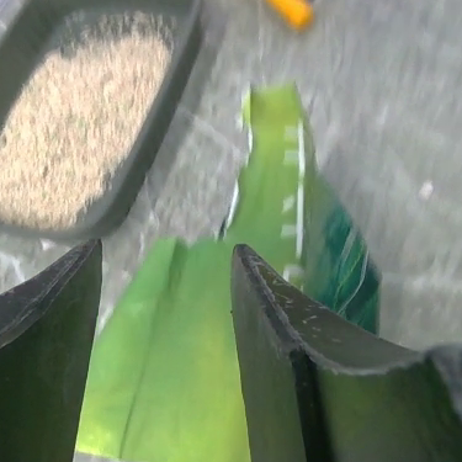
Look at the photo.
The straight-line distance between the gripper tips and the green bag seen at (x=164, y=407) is 12 centimetres.
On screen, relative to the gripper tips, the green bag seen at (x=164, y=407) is lower.
